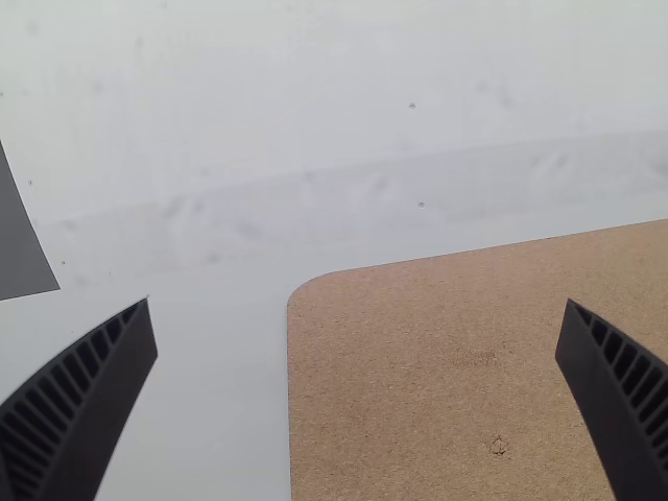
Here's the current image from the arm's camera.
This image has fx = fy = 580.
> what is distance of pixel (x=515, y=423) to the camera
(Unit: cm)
31.7 centimeters.
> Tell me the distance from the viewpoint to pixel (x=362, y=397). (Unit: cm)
35.1 centimeters.
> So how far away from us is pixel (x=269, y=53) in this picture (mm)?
657 millimeters.
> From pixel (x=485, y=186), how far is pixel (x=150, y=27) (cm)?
50.5 centimeters.
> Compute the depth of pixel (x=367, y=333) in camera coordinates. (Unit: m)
0.395 meters.
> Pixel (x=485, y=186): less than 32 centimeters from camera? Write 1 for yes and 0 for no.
0
